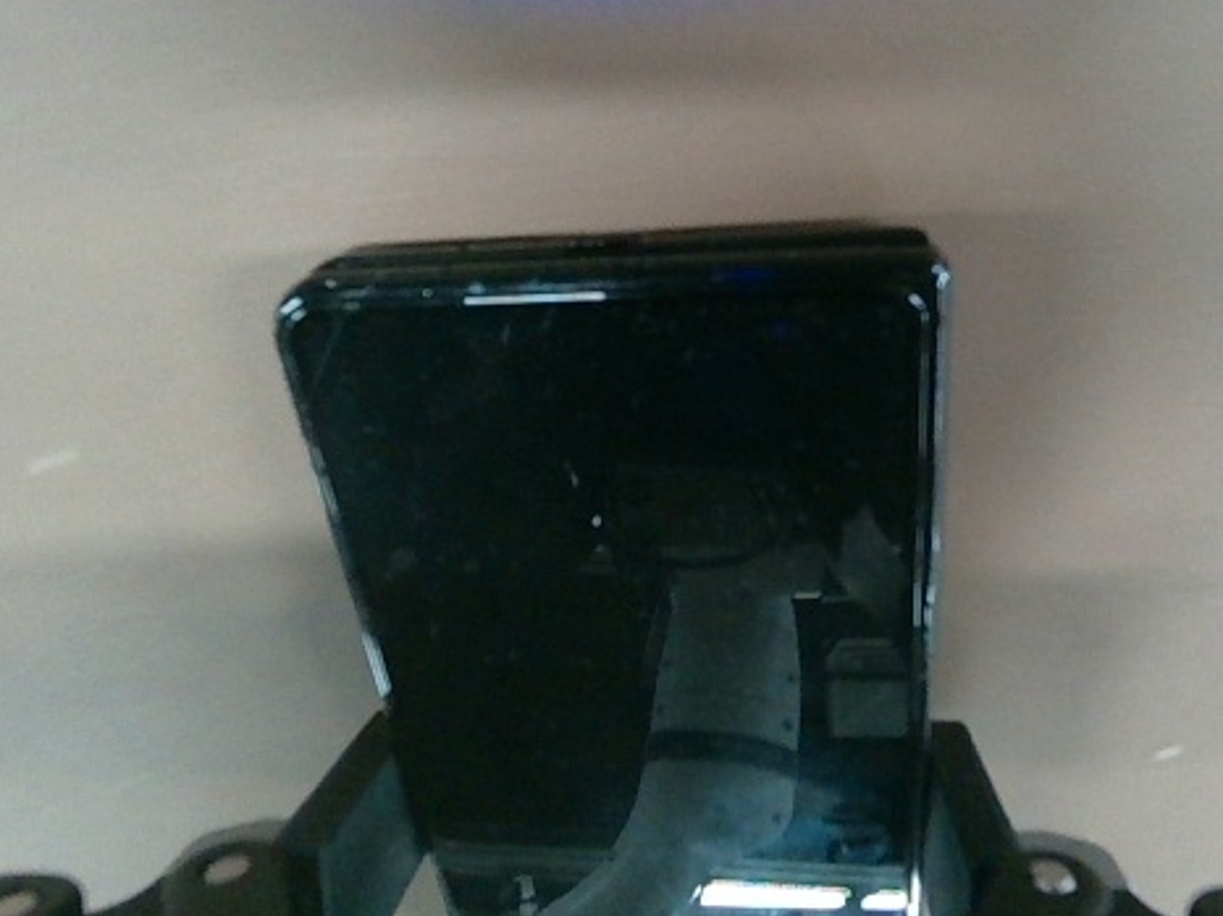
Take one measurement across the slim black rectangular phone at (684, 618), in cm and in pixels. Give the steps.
Actual size ≈ 7.1 cm
Edges: (360, 618), (930, 618)
Size in the image = 930 - 360 = 570 px
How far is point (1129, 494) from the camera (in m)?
0.135
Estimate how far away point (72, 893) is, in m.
0.107
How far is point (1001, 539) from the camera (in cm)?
13.8
